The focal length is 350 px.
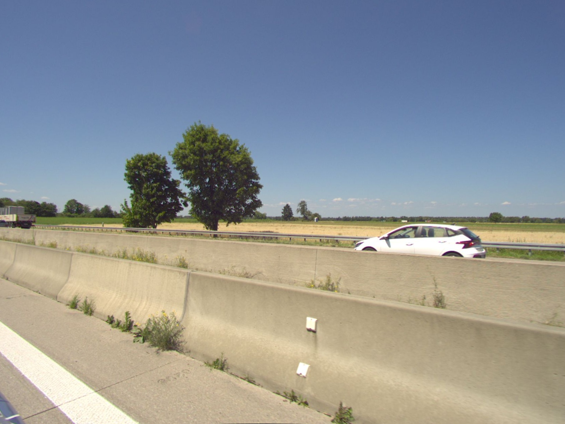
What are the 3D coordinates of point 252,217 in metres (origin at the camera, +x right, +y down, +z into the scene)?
(-3.28, 0.59, 37.27)

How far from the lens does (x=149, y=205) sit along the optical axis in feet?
144

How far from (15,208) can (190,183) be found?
109 feet

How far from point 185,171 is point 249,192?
6.86 m

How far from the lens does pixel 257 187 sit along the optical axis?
38461 millimetres

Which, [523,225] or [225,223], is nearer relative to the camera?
[523,225]

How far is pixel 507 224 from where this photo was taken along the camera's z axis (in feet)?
33.0

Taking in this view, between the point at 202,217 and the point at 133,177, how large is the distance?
12.2 m

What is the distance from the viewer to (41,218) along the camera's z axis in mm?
51235

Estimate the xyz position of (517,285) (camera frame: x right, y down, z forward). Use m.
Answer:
(2.52, 0.77, 3.96)

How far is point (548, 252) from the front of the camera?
365 inches

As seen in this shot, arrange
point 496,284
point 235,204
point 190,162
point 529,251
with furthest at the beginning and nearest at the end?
1. point 235,204
2. point 190,162
3. point 529,251
4. point 496,284

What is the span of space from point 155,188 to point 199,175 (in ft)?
36.4

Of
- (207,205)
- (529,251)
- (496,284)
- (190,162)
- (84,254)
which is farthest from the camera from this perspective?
(207,205)

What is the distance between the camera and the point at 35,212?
166 feet

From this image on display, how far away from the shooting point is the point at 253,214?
37.1 meters

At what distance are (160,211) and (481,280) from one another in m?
43.6

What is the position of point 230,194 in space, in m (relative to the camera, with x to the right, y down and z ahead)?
(-5.40, -1.71, 35.84)

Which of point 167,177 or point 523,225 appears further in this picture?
point 167,177

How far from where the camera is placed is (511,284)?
398 cm

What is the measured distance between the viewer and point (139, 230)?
4763cm

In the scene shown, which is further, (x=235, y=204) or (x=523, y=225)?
(x=235, y=204)

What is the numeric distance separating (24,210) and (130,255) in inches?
2269
